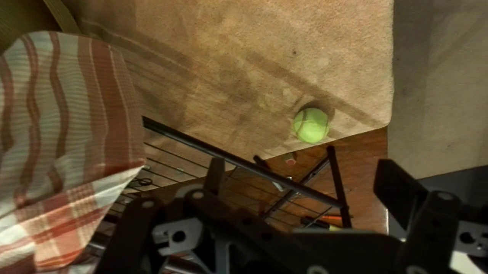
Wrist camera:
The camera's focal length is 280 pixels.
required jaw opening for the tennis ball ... 0.06 metres.
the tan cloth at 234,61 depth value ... 0.47 metres.
